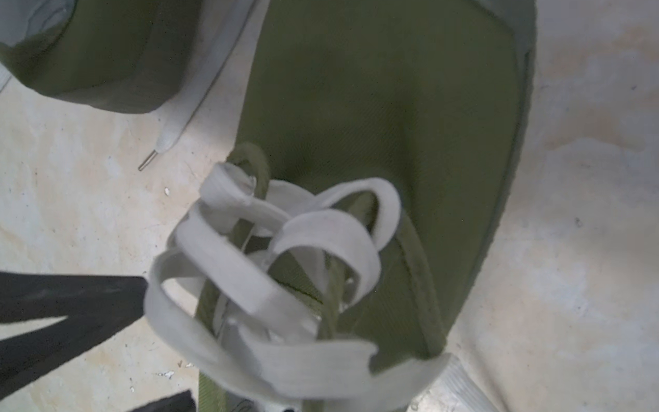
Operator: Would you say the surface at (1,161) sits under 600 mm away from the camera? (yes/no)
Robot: yes
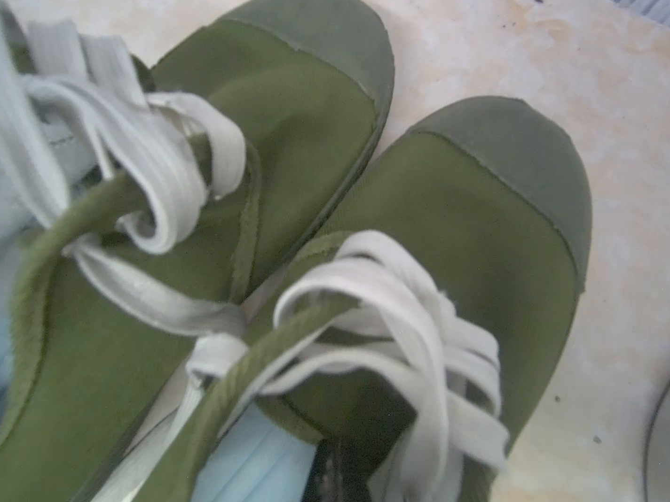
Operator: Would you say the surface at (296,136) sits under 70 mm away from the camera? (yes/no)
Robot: no
